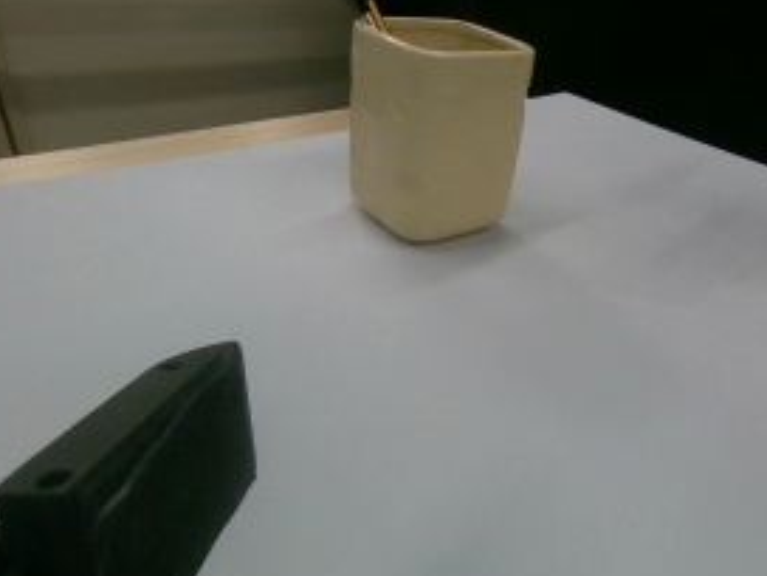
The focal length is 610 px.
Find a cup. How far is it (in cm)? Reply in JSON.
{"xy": [438, 72], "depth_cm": 30.2}
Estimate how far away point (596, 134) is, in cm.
59.1
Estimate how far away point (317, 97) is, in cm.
171.8
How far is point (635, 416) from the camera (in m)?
0.267
